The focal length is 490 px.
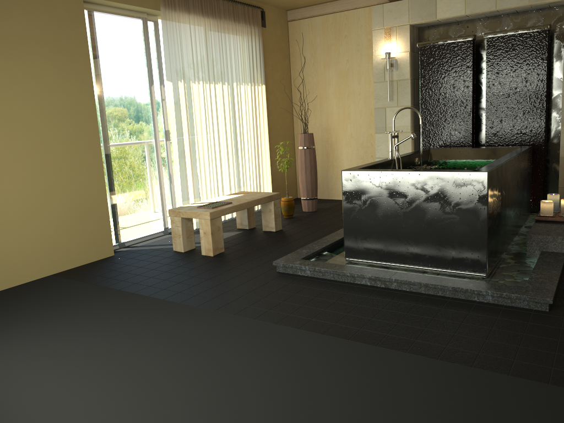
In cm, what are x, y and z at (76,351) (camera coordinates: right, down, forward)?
(-111, 79, 264)

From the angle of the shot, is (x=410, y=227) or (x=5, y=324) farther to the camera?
(x=410, y=227)

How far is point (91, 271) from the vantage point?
410 centimetres

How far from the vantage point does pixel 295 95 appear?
6995 mm

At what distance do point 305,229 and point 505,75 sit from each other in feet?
8.77

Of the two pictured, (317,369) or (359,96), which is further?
(359,96)

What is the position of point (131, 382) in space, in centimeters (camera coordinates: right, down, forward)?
(-70, 83, 228)

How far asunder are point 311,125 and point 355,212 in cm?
339

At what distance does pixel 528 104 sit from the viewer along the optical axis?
5.11m

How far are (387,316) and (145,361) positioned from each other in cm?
136

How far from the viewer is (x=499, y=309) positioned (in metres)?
2.85

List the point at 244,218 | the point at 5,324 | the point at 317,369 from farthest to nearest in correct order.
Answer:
the point at 244,218, the point at 5,324, the point at 317,369

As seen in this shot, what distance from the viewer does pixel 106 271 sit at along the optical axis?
161 inches

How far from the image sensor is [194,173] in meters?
5.40

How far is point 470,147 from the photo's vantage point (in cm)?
521

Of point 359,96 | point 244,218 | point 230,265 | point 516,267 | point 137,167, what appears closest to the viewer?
point 516,267

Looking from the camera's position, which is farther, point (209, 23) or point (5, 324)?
point (209, 23)

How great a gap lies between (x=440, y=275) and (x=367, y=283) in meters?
0.53

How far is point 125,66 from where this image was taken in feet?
15.8

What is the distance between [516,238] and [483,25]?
8.53 feet

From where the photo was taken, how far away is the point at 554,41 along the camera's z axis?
16.8ft

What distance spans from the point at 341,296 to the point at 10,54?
10.0ft

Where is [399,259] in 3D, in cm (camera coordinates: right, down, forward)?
(87, 41, 363)
